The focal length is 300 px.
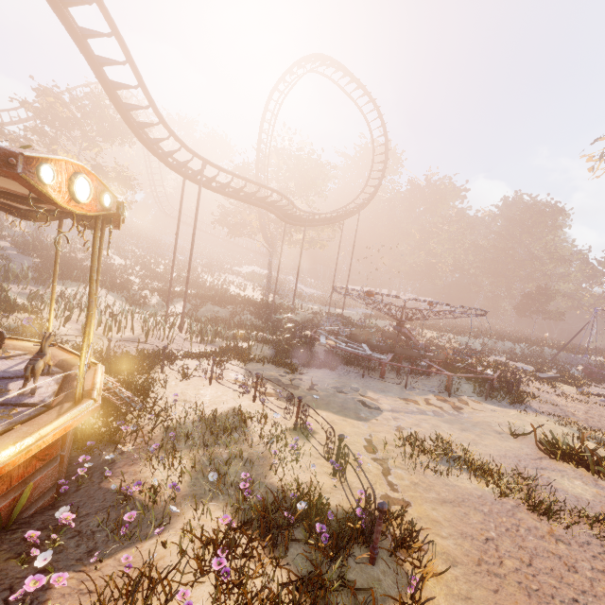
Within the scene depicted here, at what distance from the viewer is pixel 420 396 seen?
526 inches

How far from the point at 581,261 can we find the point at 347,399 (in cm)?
7201

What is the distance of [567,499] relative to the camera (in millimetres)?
7055

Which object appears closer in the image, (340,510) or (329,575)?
(329,575)

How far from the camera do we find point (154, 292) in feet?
82.3

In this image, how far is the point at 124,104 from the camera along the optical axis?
44.1ft

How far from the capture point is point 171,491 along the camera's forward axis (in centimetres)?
586

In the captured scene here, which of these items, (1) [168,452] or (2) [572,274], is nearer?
(1) [168,452]

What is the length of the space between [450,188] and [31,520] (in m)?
91.5

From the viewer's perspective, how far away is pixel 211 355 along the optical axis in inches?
551

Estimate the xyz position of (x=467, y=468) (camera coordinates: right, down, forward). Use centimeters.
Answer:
(419, 422, 769)

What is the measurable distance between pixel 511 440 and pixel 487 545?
586cm

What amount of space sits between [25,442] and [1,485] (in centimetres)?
84

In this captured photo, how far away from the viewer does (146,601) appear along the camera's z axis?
11.2ft

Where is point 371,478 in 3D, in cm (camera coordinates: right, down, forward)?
(153, 393, 674)

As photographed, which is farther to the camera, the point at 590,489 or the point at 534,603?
the point at 590,489

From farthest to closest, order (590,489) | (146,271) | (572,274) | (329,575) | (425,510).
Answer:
(572,274)
(146,271)
(590,489)
(425,510)
(329,575)

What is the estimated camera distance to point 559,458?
29.7 ft

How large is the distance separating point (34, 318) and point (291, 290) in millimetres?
37695

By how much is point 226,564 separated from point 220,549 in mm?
274

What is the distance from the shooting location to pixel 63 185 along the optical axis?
3.90 meters

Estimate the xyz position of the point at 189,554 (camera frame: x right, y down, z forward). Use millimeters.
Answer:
(-1670, 3725, 4473)

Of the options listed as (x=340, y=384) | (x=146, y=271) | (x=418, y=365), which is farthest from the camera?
(x=146, y=271)
